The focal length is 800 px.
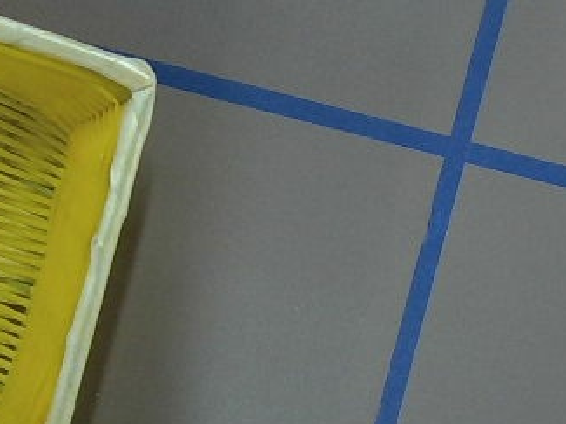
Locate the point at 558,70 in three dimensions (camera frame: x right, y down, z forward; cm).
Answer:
(13.1, -6.7, 37.5)

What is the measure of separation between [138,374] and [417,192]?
0.507ft

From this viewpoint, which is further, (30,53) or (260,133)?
(260,133)

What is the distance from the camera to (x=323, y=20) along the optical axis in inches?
14.60

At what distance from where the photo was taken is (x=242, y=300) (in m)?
0.377

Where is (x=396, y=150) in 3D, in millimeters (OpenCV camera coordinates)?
(53, -29, 376)

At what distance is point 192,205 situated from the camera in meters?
0.374

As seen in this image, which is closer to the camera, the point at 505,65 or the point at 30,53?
the point at 30,53

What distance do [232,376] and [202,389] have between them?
1.5cm

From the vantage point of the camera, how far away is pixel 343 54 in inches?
14.66

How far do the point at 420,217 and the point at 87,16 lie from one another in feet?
0.591

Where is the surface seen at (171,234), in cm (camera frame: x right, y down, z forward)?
(-5.1, 1.0, 37.4)

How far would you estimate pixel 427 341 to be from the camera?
38.2cm

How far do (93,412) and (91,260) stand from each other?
107 millimetres

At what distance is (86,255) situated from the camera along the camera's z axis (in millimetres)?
309

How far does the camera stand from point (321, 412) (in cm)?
38.2

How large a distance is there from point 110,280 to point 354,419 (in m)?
0.132

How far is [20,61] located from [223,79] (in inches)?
3.80

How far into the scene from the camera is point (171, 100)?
0.371m

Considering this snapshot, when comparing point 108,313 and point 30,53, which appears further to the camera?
point 108,313

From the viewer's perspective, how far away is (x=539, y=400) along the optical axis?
0.385 meters
